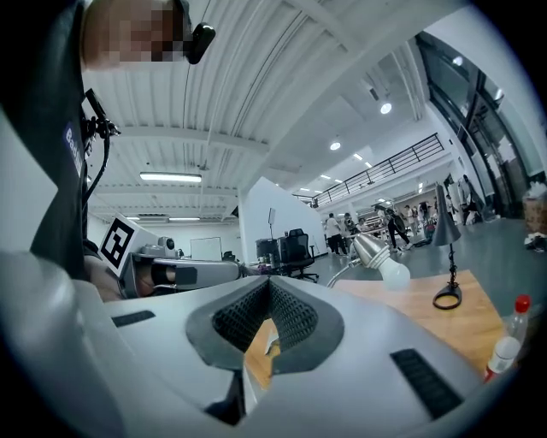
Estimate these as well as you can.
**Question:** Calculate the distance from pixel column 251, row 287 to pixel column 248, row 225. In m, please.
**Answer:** approx. 3.410 meters

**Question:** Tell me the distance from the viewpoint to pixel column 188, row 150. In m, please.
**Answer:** approx. 1.868 meters

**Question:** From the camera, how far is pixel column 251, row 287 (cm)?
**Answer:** approx. 8.8 centimeters

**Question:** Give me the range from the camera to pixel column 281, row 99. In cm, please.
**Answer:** approx. 133.2 centimeters

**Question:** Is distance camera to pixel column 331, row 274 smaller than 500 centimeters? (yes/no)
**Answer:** yes

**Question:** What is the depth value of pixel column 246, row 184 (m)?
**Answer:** approx. 2.988 meters

